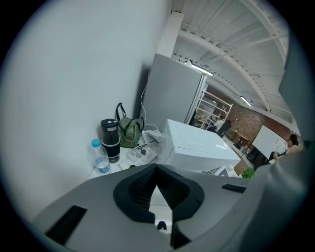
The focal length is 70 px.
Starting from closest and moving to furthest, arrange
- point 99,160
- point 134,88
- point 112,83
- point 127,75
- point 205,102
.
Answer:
1. point 99,160
2. point 112,83
3. point 127,75
4. point 134,88
5. point 205,102

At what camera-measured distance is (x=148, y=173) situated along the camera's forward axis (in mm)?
78

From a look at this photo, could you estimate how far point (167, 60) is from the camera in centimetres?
54.7

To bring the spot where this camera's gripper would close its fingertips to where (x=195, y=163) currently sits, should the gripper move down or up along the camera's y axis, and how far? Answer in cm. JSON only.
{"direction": "down", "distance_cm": 12.2}

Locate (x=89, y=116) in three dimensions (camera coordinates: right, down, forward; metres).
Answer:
(-0.274, -0.029, 0.239)

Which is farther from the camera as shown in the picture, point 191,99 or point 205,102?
point 205,102

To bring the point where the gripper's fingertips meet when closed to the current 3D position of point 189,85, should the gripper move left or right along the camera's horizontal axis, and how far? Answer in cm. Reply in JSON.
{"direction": "right", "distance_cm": 30.0}

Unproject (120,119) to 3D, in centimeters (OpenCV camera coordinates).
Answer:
(-26.6, -3.1, 50.6)

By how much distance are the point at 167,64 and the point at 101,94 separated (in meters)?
0.609

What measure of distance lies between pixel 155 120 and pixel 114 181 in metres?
0.708

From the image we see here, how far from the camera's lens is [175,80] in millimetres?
624

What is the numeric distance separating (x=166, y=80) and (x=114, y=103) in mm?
497

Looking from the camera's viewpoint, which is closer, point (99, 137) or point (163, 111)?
point (99, 137)

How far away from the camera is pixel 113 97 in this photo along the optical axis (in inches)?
14.53

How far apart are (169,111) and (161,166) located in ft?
2.196

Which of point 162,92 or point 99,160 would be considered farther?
point 162,92

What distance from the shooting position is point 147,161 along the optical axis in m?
0.423

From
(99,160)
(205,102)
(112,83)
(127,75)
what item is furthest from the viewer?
(205,102)

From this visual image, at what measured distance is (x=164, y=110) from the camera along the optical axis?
723mm

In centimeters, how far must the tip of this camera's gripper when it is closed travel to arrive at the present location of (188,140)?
27.3

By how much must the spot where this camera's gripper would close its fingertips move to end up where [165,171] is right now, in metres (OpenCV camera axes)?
(0.001, 0.002, -0.031)

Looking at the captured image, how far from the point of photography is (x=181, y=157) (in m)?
0.265

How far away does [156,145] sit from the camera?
565mm

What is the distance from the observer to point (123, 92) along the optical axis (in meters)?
0.457

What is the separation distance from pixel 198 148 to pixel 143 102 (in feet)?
1.966

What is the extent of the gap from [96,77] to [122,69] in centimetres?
19.8

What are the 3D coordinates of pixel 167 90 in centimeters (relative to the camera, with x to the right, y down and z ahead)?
(9.4, -31.7, 65.5)
